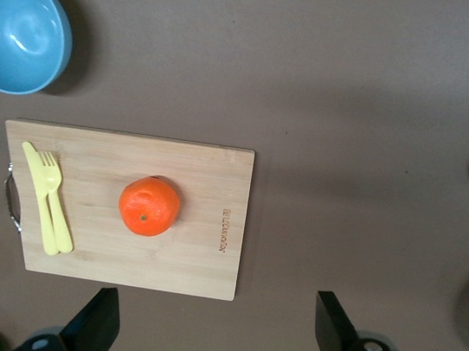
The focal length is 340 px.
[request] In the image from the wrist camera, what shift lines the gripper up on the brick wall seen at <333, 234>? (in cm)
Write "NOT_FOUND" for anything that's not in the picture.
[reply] NOT_FOUND
[request] Is the pointing axis of your fingers within 2 cm of the board seen at <209, 188>? Write "NOT_FOUND" for anything that's not in the picture.
[reply] No
